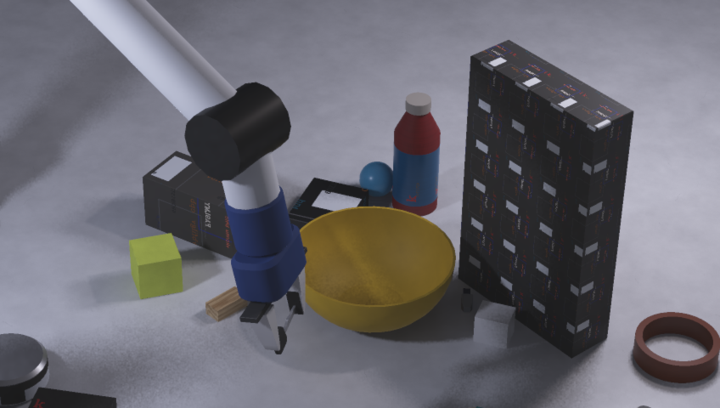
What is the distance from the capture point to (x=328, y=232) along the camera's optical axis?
6.853ft

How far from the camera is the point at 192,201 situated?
2118mm

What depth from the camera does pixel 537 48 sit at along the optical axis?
2.54 metres

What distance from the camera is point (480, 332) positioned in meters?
2.00

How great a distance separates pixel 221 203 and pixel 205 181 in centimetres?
4.9

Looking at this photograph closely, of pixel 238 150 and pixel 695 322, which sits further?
pixel 695 322

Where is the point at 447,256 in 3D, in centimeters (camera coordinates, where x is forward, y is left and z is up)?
(204.6, -9.8, -5.8)

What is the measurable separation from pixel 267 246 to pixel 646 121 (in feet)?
2.63

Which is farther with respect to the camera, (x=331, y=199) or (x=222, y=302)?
(x=331, y=199)

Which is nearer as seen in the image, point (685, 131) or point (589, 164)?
point (589, 164)

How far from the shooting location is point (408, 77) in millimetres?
2468

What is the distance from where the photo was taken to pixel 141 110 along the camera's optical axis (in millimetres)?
2392

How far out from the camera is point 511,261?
2013 millimetres

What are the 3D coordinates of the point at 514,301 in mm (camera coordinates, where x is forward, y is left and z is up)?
(2037, -171, -108)

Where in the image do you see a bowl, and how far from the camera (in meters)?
[375, 267], 2.102 meters

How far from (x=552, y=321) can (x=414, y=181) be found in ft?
0.91

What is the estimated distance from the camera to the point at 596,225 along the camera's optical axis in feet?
6.25

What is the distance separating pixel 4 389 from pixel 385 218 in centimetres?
47.6
